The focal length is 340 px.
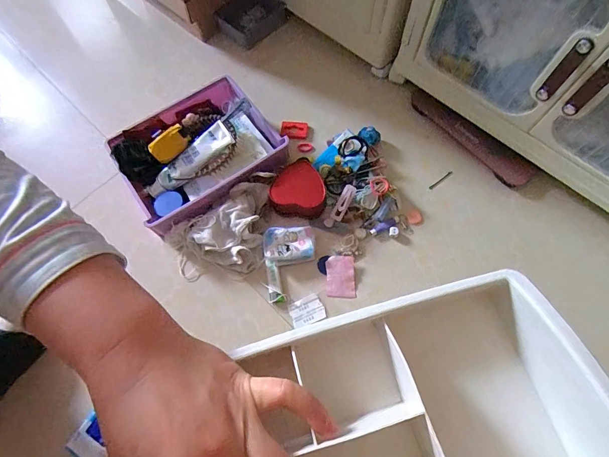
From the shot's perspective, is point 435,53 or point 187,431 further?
point 435,53

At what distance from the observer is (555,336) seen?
251mm

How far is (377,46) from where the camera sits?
0.634 metres

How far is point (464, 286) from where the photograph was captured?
0.265 metres

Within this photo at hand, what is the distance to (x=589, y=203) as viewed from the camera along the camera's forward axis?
0.584 metres

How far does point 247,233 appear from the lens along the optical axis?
54.3 centimetres

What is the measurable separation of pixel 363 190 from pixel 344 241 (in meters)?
0.094

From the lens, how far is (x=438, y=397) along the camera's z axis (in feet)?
0.905

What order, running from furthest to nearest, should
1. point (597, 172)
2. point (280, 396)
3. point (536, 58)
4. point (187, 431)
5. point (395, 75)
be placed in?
point (395, 75), point (597, 172), point (536, 58), point (280, 396), point (187, 431)

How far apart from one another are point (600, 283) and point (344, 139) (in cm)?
47.2

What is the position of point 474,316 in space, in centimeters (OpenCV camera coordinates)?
(14.1, 7.3, 28.5)

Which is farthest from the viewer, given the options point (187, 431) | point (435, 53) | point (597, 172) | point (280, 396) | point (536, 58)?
point (435, 53)

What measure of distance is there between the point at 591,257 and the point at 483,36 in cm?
39.1

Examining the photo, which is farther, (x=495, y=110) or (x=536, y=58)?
(x=495, y=110)

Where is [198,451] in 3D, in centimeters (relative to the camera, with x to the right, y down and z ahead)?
(-5.8, 12.1, 18.7)

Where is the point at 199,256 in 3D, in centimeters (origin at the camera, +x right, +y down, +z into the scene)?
(-16.9, 4.5, 55.1)

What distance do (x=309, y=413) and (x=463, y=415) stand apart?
5.34 inches

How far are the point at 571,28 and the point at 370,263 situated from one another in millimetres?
391

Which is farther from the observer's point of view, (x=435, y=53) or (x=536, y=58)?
(x=435, y=53)

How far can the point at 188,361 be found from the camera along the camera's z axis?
219 mm

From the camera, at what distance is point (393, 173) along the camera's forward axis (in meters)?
0.609

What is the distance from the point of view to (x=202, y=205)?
1.845 feet

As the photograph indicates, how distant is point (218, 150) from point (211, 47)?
15.67 inches
